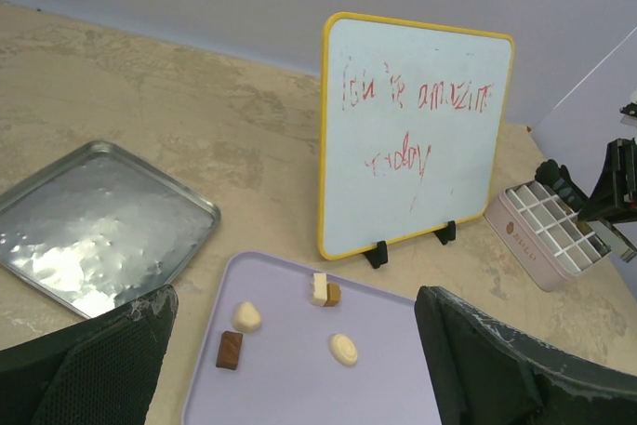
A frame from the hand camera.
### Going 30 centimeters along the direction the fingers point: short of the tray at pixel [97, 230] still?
no

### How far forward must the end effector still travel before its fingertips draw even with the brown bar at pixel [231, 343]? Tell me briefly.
Still 10.2 centimeters.

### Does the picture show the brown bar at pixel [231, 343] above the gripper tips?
No.

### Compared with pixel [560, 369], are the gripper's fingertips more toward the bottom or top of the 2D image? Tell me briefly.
The gripper's fingertips are closer to the top edge than pixel [560, 369].

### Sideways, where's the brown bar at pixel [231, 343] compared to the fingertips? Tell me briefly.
Estimate: 8.7 centimeters to the left.

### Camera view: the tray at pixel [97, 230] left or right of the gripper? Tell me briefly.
The answer is left.

